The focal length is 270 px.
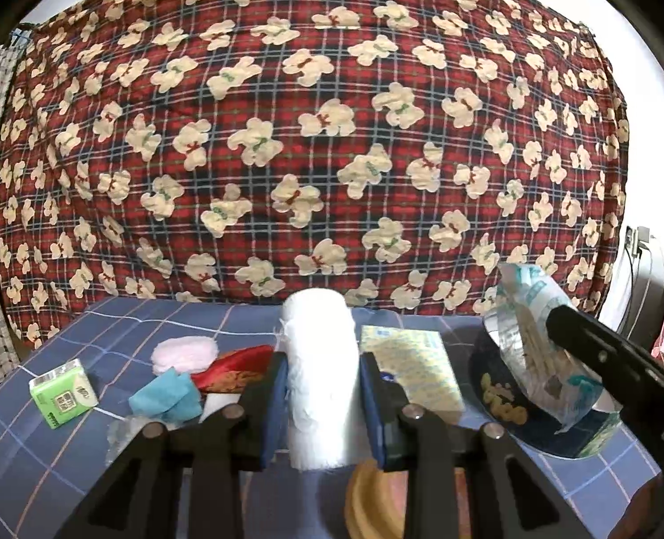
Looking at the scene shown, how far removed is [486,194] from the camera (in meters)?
0.398

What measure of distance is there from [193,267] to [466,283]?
47.8 cm

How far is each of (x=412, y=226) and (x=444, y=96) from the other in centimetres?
22.1

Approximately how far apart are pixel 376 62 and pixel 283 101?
0.152m

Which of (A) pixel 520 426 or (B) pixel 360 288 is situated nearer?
(A) pixel 520 426

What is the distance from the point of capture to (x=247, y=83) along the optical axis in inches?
12.03

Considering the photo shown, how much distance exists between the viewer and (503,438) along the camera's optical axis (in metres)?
0.057

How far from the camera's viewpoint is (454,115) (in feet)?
1.126

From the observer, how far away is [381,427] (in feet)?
0.233

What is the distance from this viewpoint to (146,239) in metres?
0.369

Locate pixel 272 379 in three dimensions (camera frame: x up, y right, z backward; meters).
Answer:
(-0.041, -0.022, -0.093)

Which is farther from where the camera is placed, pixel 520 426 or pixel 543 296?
pixel 520 426

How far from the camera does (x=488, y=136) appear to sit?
36.4 centimetres

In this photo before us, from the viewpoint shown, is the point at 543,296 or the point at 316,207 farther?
the point at 316,207

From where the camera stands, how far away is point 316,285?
0.425 m

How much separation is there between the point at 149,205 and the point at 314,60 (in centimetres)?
33.2

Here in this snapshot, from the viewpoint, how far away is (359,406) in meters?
0.096

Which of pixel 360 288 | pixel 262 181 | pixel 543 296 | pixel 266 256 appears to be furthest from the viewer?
pixel 360 288

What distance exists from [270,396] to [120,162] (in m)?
0.455

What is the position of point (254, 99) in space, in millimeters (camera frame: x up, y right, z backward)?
(241, -106, -316)

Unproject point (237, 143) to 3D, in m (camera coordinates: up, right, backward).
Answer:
(0.178, -0.129, -0.333)

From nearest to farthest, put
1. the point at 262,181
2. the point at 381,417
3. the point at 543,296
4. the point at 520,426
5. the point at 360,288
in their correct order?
the point at 381,417 < the point at 543,296 < the point at 520,426 < the point at 262,181 < the point at 360,288

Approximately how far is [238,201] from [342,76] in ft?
0.779
